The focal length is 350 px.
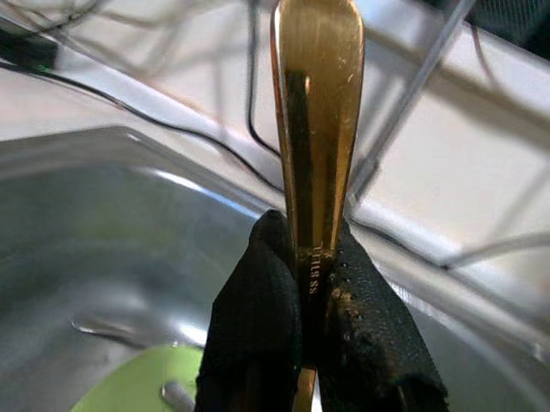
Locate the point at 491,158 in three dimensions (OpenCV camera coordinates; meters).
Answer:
(0.248, -0.051, 0.387)

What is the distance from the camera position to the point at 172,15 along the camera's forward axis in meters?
0.415

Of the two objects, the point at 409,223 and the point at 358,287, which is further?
the point at 409,223

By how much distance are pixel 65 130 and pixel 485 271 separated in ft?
1.643

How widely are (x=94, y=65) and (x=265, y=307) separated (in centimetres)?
50.3

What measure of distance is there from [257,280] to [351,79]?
0.042 metres

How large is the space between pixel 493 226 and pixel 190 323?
37.7 centimetres

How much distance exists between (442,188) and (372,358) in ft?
1.324

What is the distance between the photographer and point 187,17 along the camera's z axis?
41.2 cm

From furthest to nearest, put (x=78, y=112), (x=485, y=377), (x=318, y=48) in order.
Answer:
(x=78, y=112)
(x=485, y=377)
(x=318, y=48)

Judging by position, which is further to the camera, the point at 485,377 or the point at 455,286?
the point at 455,286

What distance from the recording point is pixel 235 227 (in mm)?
360

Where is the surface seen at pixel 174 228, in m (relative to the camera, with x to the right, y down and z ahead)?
(-0.104, 0.027, 0.360)

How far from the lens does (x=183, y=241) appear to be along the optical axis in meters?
0.366

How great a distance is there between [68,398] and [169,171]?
0.740 ft

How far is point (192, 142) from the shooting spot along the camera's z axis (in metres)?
0.438

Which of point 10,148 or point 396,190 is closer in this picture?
point 10,148

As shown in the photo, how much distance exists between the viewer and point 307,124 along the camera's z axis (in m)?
0.064

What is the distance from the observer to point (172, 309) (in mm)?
385

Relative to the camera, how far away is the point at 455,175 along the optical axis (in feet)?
1.318

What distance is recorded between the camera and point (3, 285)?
0.276m

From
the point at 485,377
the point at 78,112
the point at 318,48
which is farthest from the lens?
the point at 78,112

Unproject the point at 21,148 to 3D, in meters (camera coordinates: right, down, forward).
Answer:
(-0.200, -0.044, 0.273)
